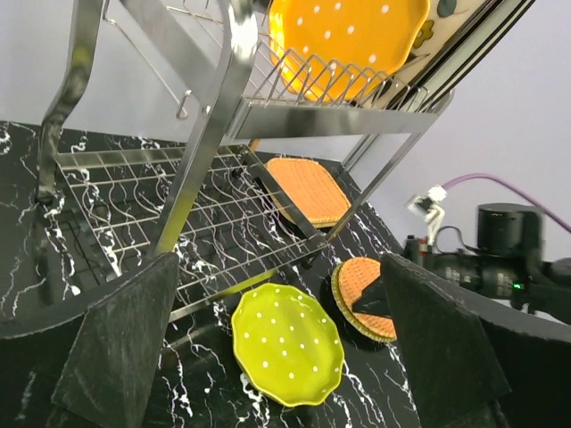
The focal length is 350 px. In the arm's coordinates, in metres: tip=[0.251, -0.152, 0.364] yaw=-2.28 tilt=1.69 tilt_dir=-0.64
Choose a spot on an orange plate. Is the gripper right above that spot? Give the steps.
Orange plate: pixel (369, 35)
Spot straight below the gripper: below the image
Error right in the image ≈ 0.074 m
Error up in the image ≈ 0.318 m
Image right, in the arm's axes = (cos(yaw), sin(yaw)) = (cos(-2.28), sin(-2.28)) = (-0.651, -0.759)
Image up, in the arm's axes = (-sin(yaw), cos(yaw)) = (0.759, -0.651)
Move = error right · image right + error up · image up = 0.074 · (-0.651, -0.759) + 0.318 · (0.759, -0.651) = (0.193, -0.263) m
Goal = tip + move = (0.251, -0.152) + (0.193, -0.263) = (0.444, -0.415) m
Distance to move = √(0.193² + (-0.263)²) = 0.326 m
Lined up (within 0.02 m)? 0.326 ≥ 0.02, so no
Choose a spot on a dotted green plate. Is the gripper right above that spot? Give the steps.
Dotted green plate: pixel (288, 349)
Spot straight below the gripper: below the image
Error right in the image ≈ 0.191 m
Error up in the image ≈ 0.166 m
Image right, in the arm's axes = (cos(yaw), sin(yaw)) = (cos(-2.28), sin(-2.28)) = (-0.651, -0.759)
Image up, in the arm's axes = (-sin(yaw), cos(yaw)) = (0.759, -0.651)
Move = error right · image right + error up · image up = 0.191 · (-0.651, -0.759) + 0.166 · (0.759, -0.651) = (0.002, -0.253) m
Goal = tip + move = (0.251, -0.152) + (0.002, -0.253) = (0.253, -0.405) m
Distance to move = √(0.002² + (-0.253)²) = 0.253 m
Lined up (within 0.02 m)? 0.253 ≥ 0.02, so no
